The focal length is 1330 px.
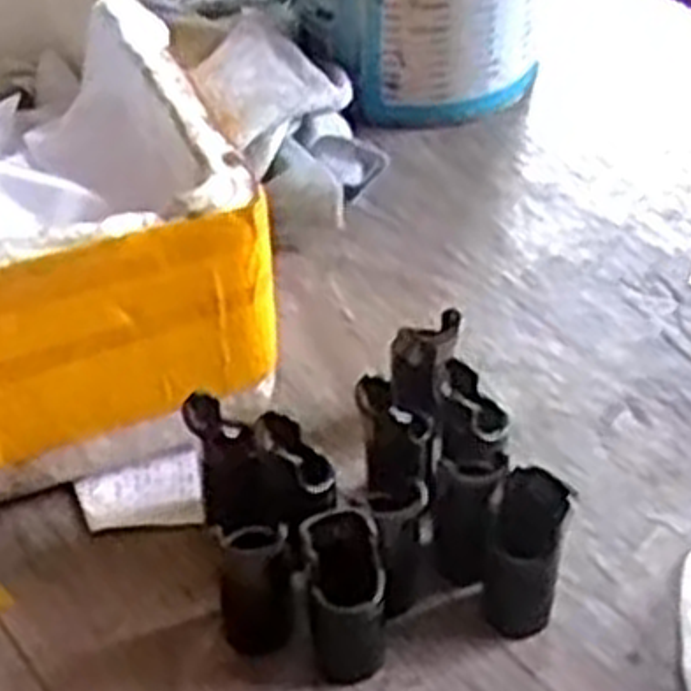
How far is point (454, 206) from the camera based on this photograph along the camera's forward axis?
60.1 centimetres

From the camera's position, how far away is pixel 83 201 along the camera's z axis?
467mm

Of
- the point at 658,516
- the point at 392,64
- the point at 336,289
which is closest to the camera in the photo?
the point at 658,516

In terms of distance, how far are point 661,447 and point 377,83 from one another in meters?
0.244

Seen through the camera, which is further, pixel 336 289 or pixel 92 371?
pixel 336 289

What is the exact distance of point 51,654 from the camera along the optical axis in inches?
16.55

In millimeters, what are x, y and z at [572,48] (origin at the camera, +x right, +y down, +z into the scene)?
(143, -188, 846)

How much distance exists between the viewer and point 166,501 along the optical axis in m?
0.463

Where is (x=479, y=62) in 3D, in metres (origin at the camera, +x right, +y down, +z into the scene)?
(0.064, -0.136, 0.639)

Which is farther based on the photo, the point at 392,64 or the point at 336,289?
the point at 392,64

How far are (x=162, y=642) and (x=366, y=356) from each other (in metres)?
0.148

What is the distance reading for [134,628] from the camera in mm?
428

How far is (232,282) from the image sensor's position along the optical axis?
17.25 inches

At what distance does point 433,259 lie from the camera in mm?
569

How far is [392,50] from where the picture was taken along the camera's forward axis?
62.8 centimetres

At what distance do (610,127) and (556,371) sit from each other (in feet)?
1.223

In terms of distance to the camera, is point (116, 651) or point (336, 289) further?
point (336, 289)

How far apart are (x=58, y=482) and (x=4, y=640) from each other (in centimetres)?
6.3

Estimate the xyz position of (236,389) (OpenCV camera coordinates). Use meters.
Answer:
(-0.038, 0.015, 0.467)

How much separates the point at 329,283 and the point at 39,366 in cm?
16.2

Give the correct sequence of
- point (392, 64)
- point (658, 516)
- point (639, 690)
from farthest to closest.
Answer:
1. point (392, 64)
2. point (658, 516)
3. point (639, 690)

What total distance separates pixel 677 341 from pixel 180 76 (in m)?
0.218

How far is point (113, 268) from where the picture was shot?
1.361 feet
